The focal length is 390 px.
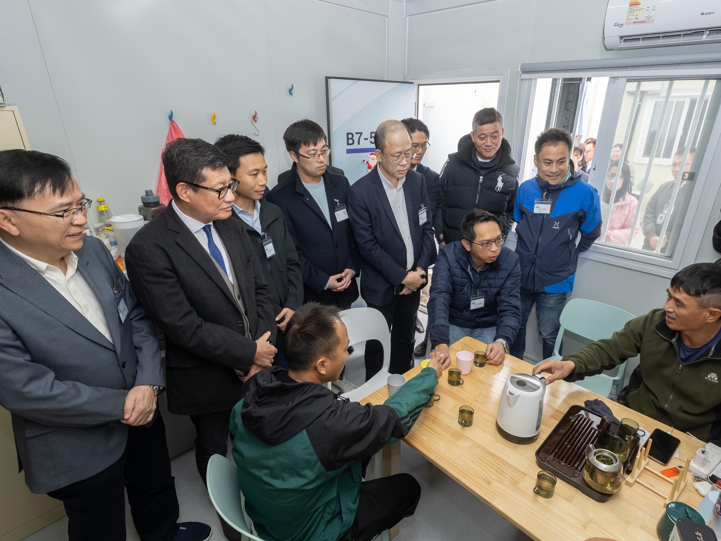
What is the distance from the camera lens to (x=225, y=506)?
1.17 metres

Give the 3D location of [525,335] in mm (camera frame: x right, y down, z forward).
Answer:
(1263, 500, 2948)

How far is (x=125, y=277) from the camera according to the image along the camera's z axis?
1.71 m

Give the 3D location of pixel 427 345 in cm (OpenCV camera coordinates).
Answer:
(62, 70, 360)

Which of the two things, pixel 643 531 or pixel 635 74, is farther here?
pixel 635 74

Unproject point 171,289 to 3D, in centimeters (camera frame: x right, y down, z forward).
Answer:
(-73, 7, 153)

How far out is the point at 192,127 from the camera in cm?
297

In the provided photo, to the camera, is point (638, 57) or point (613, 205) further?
point (613, 205)

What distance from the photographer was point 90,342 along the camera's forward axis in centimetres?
135

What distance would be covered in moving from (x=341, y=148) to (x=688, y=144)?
2.73 m

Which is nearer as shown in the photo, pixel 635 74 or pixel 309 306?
pixel 309 306

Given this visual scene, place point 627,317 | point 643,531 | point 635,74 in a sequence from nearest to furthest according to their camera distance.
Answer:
point 643,531
point 627,317
point 635,74

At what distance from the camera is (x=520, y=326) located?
272 cm

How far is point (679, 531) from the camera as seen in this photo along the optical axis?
0.87 metres

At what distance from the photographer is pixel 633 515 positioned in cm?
111

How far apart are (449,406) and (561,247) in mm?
1634

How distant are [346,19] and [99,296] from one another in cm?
337

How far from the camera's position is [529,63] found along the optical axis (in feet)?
9.95

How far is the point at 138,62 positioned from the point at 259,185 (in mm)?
1514

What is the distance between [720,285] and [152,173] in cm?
329

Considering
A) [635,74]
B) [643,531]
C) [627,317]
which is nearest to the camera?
[643,531]

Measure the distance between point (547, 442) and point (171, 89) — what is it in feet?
10.3

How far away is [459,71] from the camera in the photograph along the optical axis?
3.56 meters
